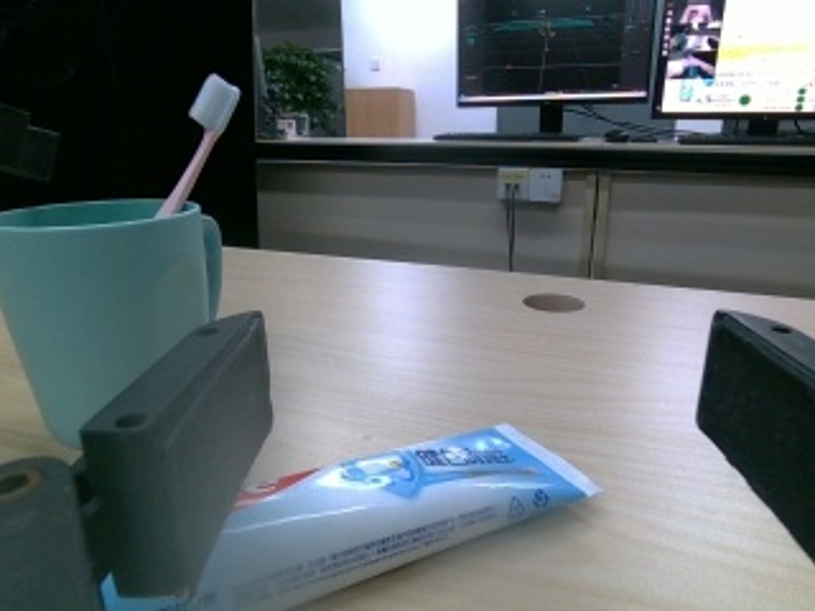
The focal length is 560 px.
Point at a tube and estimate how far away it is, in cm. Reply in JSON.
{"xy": [393, 502], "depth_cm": 17.3}
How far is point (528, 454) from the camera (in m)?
0.22
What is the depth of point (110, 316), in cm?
22.4
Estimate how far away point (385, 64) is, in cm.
275.3
